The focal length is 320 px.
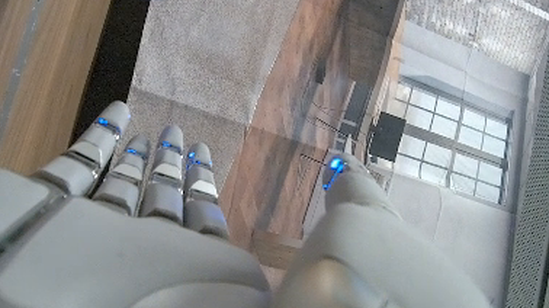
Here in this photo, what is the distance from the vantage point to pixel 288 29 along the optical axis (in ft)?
1.80

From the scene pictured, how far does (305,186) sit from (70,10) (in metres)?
0.42

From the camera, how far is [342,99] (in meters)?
0.59

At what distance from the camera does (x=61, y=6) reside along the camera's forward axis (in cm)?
29.4

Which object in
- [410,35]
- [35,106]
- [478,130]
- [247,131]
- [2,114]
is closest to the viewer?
[2,114]

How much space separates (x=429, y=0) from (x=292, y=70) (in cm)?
30.6

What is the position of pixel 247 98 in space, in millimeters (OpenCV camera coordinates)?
(-47, -86, 526)

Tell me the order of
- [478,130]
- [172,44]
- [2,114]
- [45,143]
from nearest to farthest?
[2,114] < [45,143] < [172,44] < [478,130]

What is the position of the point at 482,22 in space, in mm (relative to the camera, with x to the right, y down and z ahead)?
(400, -241, 699)

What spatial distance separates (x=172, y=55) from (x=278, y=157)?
0.23m

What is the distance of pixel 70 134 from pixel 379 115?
20.82 inches

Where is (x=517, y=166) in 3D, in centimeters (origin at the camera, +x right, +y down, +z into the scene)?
(48.0, 2.1, 74.1)

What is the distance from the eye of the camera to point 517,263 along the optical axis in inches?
54.22

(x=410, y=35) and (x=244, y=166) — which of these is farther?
(x=410, y=35)

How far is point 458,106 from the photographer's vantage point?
0.68 metres

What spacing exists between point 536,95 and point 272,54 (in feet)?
1.90

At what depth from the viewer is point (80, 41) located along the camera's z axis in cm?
38.5

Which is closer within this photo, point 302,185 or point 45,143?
point 45,143

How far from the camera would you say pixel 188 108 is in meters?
0.49

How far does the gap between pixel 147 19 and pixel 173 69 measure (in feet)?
0.26

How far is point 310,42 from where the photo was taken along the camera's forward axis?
56.4 centimetres

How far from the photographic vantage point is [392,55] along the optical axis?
625mm
